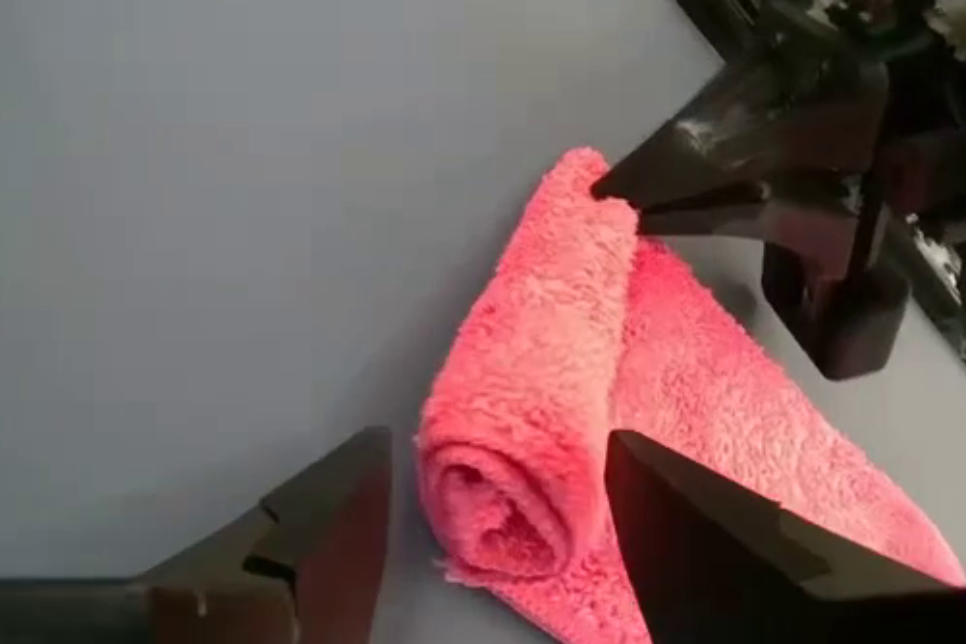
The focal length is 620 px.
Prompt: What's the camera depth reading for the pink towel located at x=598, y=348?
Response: 139 mm

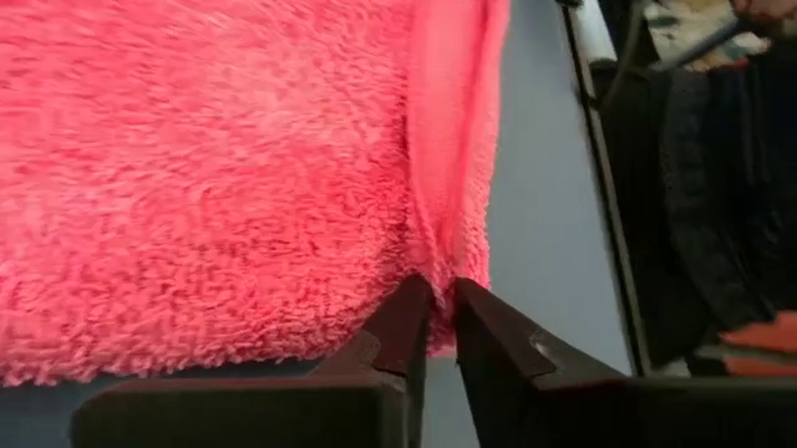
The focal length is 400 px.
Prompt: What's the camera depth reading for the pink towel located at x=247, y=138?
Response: 101 mm

